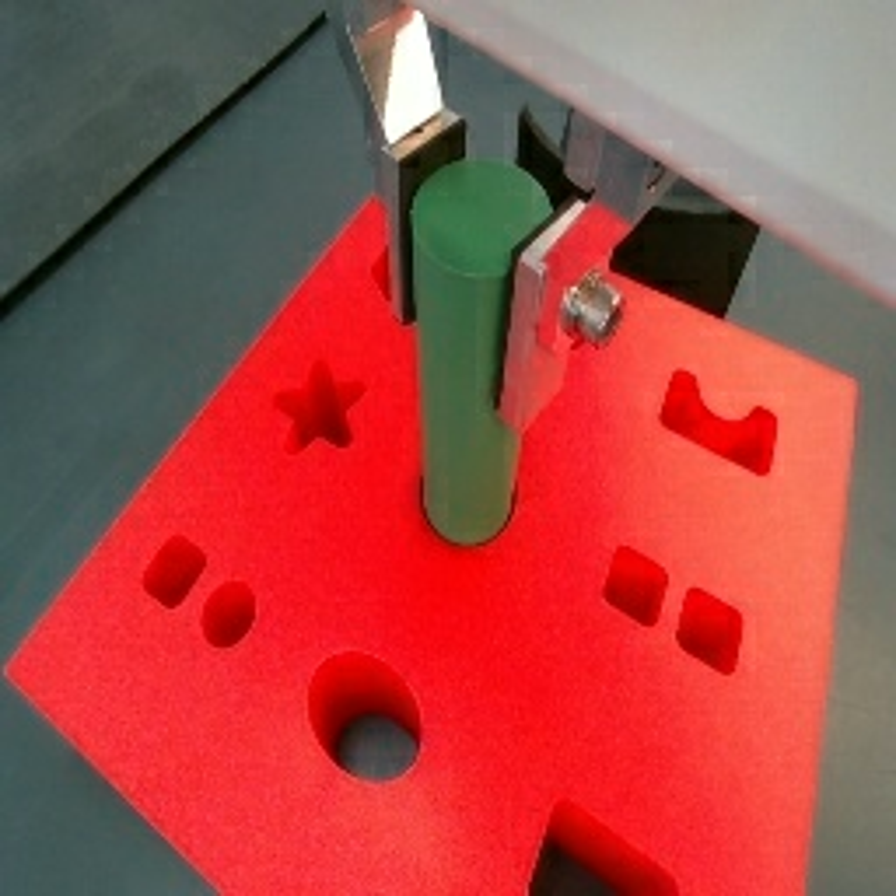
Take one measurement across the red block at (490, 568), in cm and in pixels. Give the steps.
True size ≈ 24.6 cm
Edges: (115, 528), (835, 605)
Apparent size = √((835 − 115)² + (605 − 528)²) = 724 px
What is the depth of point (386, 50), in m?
0.12
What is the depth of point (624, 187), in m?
0.09
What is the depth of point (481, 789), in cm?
15.4
